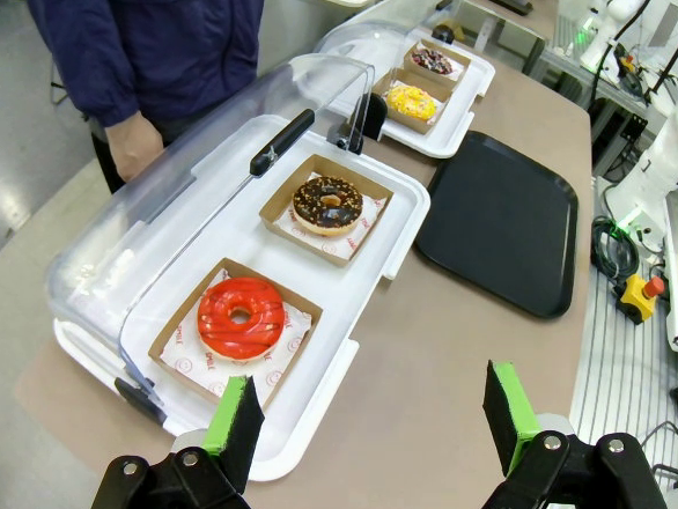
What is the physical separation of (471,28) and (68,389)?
268.7 centimetres

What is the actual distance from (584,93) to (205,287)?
83.33 inches

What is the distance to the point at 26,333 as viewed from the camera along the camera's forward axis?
4.087 feet

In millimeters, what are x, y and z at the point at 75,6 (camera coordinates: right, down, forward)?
(-323, -303, 373)

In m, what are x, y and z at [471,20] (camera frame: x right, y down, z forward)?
(0.800, -1.457, 2.218)

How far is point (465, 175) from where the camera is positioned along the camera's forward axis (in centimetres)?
67.7

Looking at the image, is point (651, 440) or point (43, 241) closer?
point (651, 440)

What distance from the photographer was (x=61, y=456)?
1.020 m

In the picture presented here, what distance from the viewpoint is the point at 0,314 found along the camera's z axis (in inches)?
49.57

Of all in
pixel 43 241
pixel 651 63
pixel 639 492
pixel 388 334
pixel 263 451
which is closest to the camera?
pixel 639 492

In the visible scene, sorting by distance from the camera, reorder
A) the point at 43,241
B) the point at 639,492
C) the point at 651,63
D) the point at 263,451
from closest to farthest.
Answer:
the point at 639,492, the point at 263,451, the point at 43,241, the point at 651,63

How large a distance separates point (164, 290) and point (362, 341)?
0.239 metres

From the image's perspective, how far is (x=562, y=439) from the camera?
9.0 cm

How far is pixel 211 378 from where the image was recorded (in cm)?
41.1

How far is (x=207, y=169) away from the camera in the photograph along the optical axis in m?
0.431

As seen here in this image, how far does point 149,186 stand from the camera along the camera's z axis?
357 mm

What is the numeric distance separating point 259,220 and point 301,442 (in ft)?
0.950

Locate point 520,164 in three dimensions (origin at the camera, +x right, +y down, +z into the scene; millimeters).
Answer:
(338, -171, 723)

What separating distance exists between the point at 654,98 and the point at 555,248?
178.8 centimetres

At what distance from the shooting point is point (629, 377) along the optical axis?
0.647 meters

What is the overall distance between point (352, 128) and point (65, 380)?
49.7cm

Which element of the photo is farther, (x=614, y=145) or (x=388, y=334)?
(x=614, y=145)

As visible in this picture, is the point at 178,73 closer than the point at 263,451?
No
